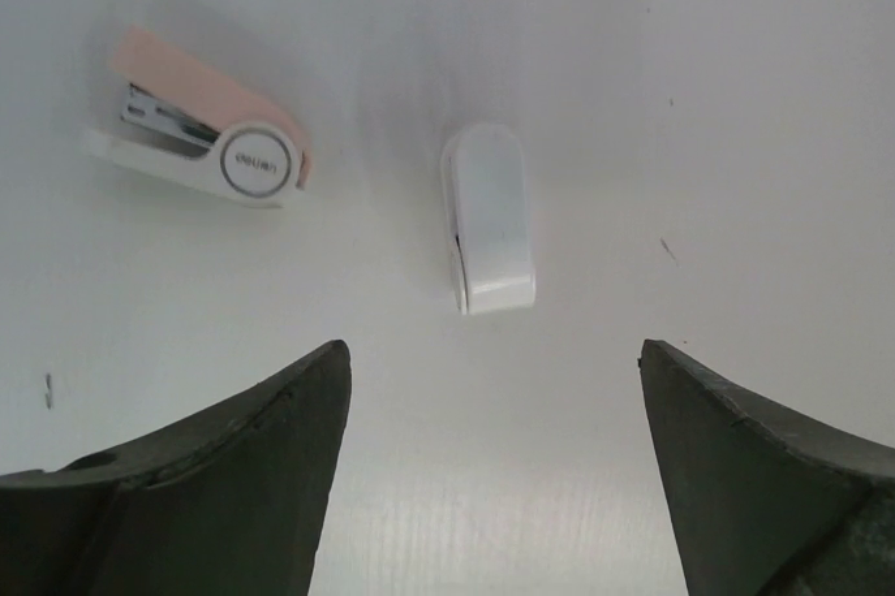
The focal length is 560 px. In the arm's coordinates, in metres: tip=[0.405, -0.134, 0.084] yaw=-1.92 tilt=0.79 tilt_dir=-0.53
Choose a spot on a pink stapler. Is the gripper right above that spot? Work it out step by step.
Pink stapler: pixel (240, 141)
Going straight down, the gripper lands at: (464, 313)
Offset right in the picture ≈ -0.073 m
Offset up in the picture ≈ 0.060 m
Picture right, in the arm's axes = (cos(yaw), sin(yaw)) = (cos(-1.92), sin(-1.92)) = (-0.342, -0.940)
Picture up, in the arm's axes = (-sin(yaw), cos(yaw)) = (0.940, -0.342)
Move = offset right × picture right + offset up × picture up = -0.073 × (-0.342, -0.940) + 0.060 × (0.940, -0.342) = (0.081, 0.048) m
New position = tip + move = (0.405, -0.134) + (0.081, 0.048) = (0.486, -0.086) m
Length of the move = √(0.081² + 0.048²) = 0.094 m
Lined up (within 0.02 m)? 0.094 ≥ 0.02, so no
